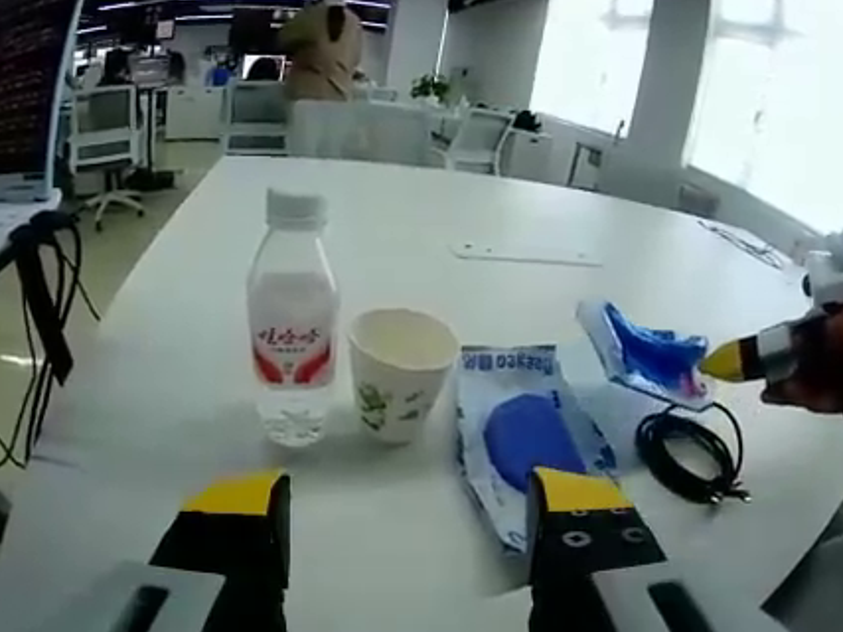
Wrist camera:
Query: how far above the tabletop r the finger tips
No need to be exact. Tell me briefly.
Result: The drop is 13 cm.
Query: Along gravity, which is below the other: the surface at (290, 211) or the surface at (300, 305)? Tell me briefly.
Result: It's the surface at (300, 305).
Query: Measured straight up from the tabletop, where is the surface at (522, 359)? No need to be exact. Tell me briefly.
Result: It's 2 cm up.
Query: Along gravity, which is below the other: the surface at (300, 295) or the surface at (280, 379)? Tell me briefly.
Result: The surface at (280, 379) is lower.
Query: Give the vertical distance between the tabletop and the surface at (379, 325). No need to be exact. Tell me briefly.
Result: It's 7 cm up.
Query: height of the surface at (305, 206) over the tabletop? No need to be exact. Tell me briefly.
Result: It's 17 cm up.
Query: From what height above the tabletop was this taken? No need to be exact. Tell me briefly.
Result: It's 24 cm up.
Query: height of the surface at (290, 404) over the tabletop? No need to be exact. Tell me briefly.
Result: It's 5 cm up.
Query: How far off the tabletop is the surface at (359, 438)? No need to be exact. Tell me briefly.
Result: It's 0 cm up.
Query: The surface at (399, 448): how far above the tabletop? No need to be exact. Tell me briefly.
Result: Its height is 0 cm.
